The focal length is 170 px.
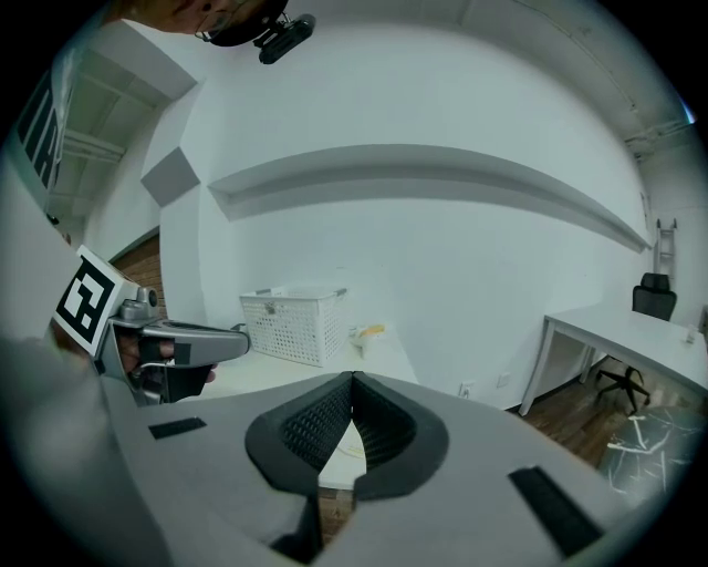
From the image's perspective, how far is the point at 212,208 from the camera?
0.598m

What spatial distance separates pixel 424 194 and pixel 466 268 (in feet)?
1.222

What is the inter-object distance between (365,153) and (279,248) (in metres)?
0.538

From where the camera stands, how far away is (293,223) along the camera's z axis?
0.691 m

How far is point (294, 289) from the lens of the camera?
72.4 cm

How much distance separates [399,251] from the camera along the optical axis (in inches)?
26.54

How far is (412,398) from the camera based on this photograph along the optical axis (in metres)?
0.068

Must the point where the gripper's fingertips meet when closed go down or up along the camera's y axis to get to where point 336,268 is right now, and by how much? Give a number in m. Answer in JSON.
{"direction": "up", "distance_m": 0.128}

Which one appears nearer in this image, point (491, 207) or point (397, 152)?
point (397, 152)

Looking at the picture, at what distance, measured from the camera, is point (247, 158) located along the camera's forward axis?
50.0 centimetres

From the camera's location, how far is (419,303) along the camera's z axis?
0.692m

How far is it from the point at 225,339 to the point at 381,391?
148 millimetres

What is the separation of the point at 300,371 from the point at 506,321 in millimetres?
952

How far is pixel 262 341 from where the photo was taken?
507 mm

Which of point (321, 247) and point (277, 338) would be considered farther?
point (321, 247)

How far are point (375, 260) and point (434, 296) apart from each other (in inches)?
11.71

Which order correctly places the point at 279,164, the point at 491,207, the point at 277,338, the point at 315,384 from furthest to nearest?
the point at 491,207, the point at 279,164, the point at 277,338, the point at 315,384

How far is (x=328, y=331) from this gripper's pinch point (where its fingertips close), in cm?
37.4

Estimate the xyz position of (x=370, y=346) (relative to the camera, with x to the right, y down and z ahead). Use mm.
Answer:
(42, 181, 487)

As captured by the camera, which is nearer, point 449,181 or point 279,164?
point 279,164

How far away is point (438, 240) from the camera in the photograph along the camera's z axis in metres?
0.656

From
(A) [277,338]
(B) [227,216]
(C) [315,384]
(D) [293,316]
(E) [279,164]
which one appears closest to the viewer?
(C) [315,384]

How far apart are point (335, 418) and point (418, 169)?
84.4cm

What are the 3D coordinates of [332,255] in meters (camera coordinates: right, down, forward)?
(-0.100, -0.132, 0.697)

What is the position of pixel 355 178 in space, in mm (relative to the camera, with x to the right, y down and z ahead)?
(-2, -462, 645)

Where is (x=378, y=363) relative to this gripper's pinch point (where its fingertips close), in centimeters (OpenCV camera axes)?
(7.5, 17.8, 36.2)

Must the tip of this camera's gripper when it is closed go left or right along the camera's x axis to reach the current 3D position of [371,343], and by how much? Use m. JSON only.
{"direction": "right", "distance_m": 0.052}
